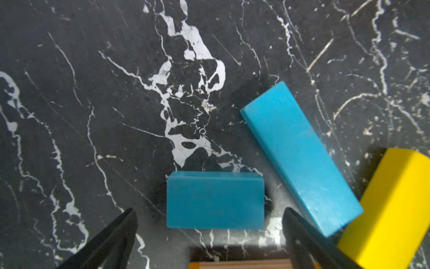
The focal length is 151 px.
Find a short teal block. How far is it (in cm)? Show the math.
Position in the image: (215, 199)
Opposite edges: (166, 200), (264, 201)
Size in pixels = sqrt((264 - 166)^2 + (201 - 200)^2) = 98 px
True size: about 5.9 cm
Depth = focal length * true size / size in pixels = 151 * 5.9 / 98 = 9.1 cm
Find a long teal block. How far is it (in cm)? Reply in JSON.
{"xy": [300, 156], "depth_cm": 8.9}
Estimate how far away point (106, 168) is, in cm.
10.4
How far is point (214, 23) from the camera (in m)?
0.10
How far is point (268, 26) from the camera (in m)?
0.10
